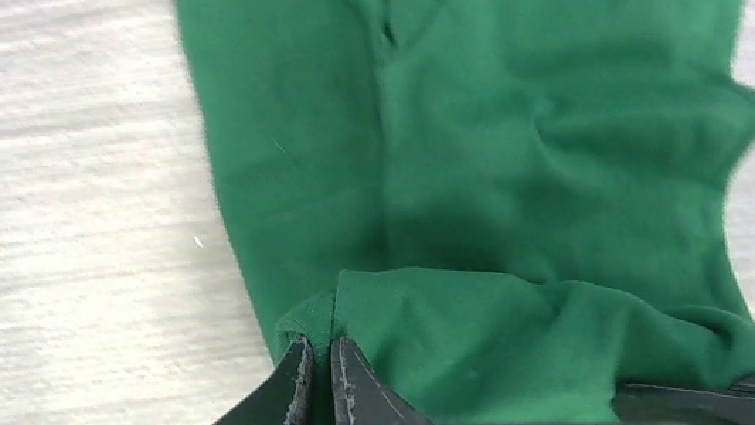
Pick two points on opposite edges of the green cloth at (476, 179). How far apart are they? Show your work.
Physical span ~ 20.8 cm
Edge pixels: (214, 179), (727, 179)
Span in the image = 727 - 214 = 513 px
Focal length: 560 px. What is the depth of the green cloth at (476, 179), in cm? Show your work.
Depth = focal length * physical span / span in the image = 560 * 20.8 / 513 = 22.7 cm
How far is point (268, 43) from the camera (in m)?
0.218
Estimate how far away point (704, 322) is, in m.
0.162
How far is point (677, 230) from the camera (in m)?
0.232
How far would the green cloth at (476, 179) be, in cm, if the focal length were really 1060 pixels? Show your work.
Depth = focal length * physical span / span in the image = 1060 * 20.8 / 513 = 43.0 cm
